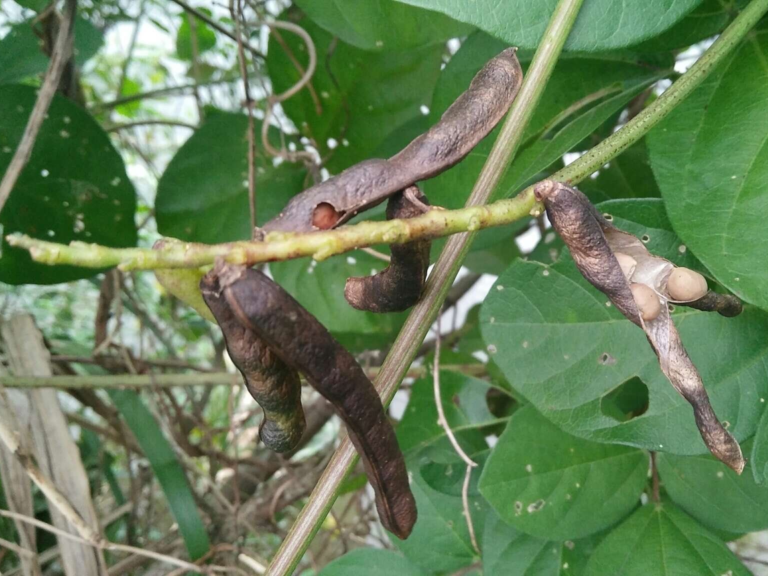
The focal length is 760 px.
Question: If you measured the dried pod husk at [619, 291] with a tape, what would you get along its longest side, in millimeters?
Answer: A ruler laid along the dried pod husk at [619, 291] would read about 81 millimeters.

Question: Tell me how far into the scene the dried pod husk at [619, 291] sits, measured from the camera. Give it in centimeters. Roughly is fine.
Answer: The range from the camera to the dried pod husk at [619, 291] is 18 centimeters.

